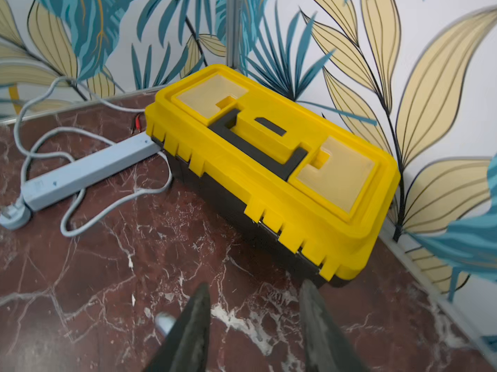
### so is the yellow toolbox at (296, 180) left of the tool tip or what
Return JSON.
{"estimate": false}

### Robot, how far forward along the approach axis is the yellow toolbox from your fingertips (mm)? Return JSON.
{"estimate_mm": 174}

